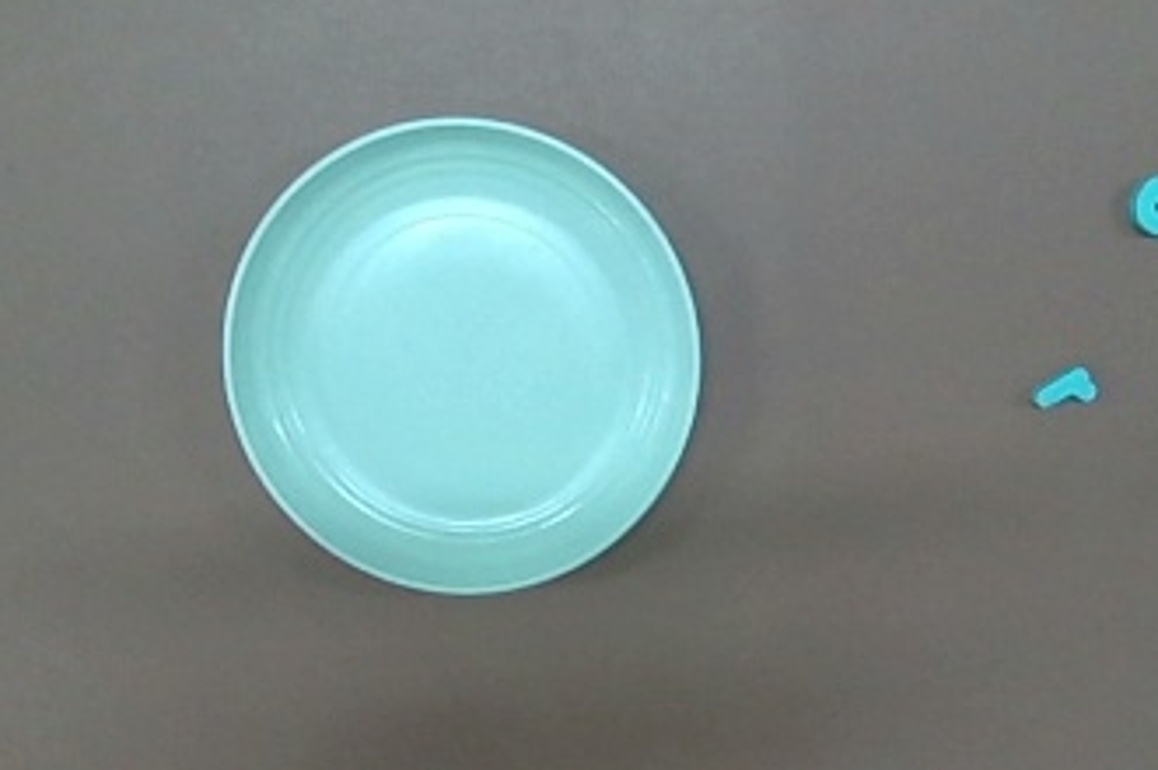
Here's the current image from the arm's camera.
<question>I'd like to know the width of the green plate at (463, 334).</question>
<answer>197 millimeters</answer>
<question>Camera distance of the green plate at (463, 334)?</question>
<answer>583 millimeters</answer>
